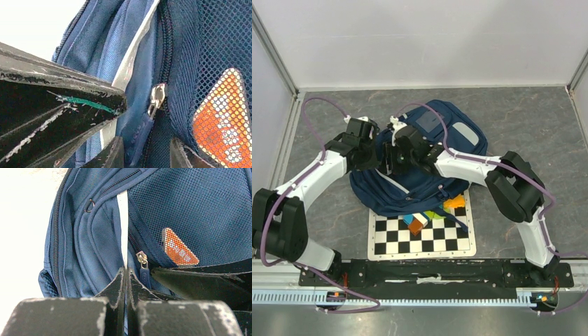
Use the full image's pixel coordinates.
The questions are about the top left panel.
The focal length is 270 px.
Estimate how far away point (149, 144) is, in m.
0.152
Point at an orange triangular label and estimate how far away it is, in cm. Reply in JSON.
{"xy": [227, 125], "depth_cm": 12.3}
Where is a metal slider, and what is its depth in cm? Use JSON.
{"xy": [157, 97], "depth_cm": 14.5}
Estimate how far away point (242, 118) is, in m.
0.119
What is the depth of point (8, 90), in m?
0.096
